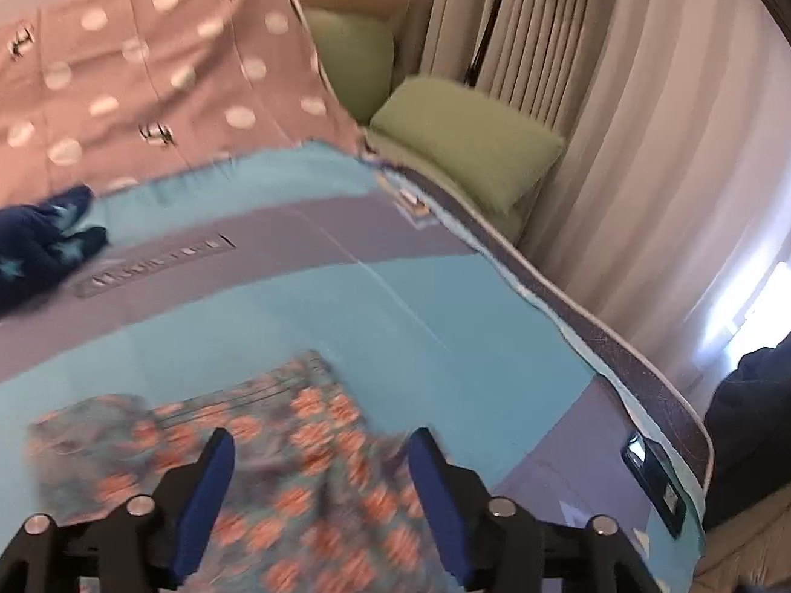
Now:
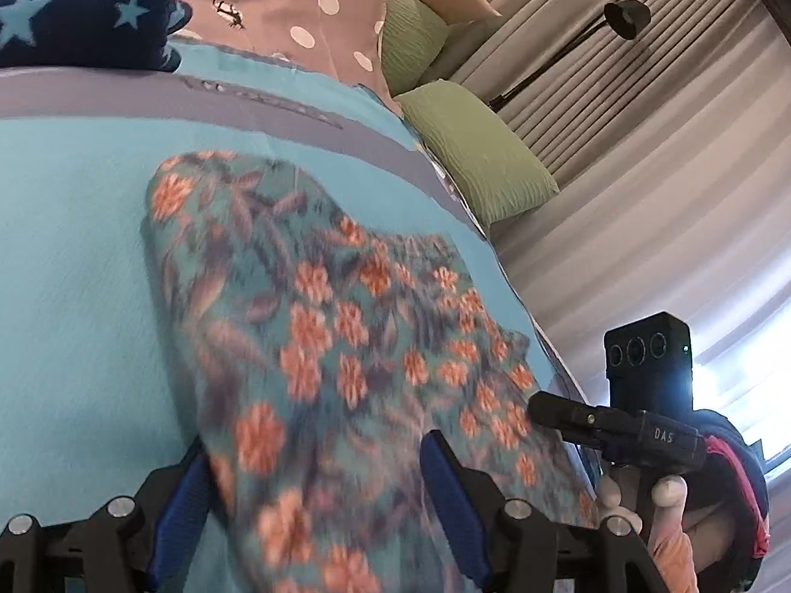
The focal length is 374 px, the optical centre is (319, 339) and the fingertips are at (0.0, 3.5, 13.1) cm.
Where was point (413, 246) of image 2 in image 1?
[266, 385]
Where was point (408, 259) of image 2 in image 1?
[258, 404]
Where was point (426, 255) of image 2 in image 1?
[284, 386]
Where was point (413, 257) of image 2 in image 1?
[266, 398]
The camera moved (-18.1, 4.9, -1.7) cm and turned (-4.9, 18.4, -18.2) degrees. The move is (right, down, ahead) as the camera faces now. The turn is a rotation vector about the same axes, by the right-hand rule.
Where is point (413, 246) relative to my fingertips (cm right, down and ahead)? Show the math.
In image 1: (266, 385)
Lens distortion: small
Without the rotation = (266, 385) rotated by (4.9, -18.4, 18.2) degrees = (127, 315)
Shift in x = 127 - 413 = -286 px
Pixels from centre = 127 - 319 = -192 px
Depth = (focal length * move right - pixels from centre * move ahead) / shift = (374 * (-18.1) - (-192) * (-1.7)) / (-286) = (-6769.4 - 326.4) / (-286) = -7095.8 / (-286) = 24.8 cm
Right of the camera ~ 6.6 cm
Down from the camera ~ -6.5 cm
From the fingertips = (right, down, depth) - fingertips = (6.6, -6.5, 24.8) - (0.0, 3.5, 13.1) = (6.6, -10.0, 11.7) cm
Between the fingers? no
